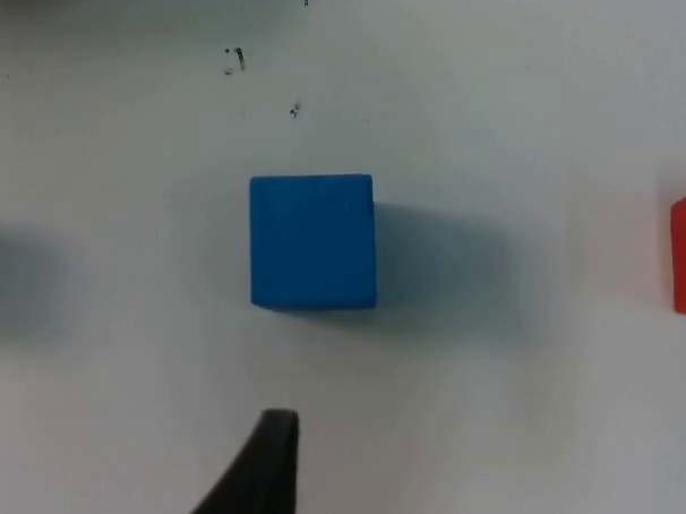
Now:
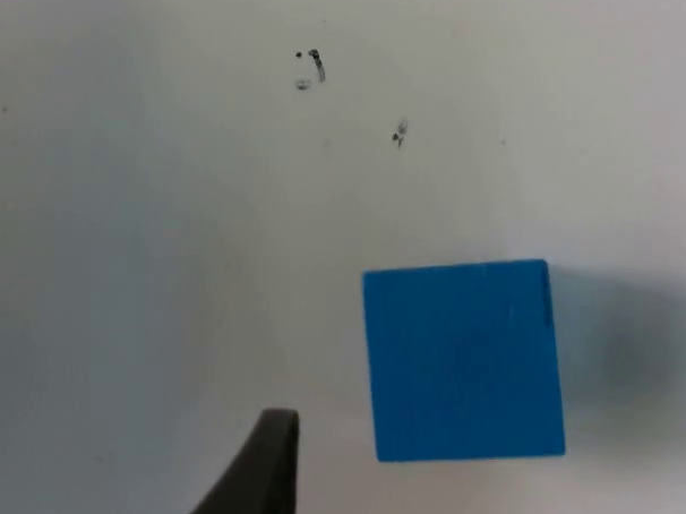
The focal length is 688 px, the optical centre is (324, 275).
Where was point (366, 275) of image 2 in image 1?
[253, 179]
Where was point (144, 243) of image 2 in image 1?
[100, 177]
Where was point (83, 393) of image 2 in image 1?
[42, 286]
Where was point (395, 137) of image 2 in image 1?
[292, 111]
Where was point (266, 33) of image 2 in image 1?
[205, 34]
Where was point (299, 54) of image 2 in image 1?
[227, 50]
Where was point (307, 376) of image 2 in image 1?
[215, 279]
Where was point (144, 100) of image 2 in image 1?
[111, 74]
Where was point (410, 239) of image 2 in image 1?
hidden
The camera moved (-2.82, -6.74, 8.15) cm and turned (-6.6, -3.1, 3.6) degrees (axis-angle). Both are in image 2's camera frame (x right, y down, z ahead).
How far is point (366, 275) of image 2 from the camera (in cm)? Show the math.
In image 1: (253, 179)
Lens distortion: small
Corrected for the turn = (253, 179) rotated by (6.6, 3.1, -3.6) degrees = (281, 101)
Shift in y = 101 - 275 = -174 px
Pixels from centre = 101 - 275 = -174 px
Depth = (focal length * move down - pixels from centre * move ahead) / shift = (688 * (-6.74) - (-174) * 8.15) / (-174) = (-4637.12 - (-1418.1)) / (-174) = -3219.02 / (-174) = 18.5 cm
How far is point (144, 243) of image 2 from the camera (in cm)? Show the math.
In image 1: (100, 177)
Lens distortion: small
Corrected for the turn = (100, 177) rotated by (6.6, 3.1, -3.6) degrees = (128, 110)
Shift in y = 110 - 243 = -133 px
Pixels from centre = 110 - 275 = -165 px
Depth = (focal length * move down - pixels from centre * move ahead) / shift = (688 * (-6.74) - (-165) * 8.15) / (-133) = (-4637.12 - (-1344.75)) / (-133) = -3292.37 / (-133) = 24.8 cm
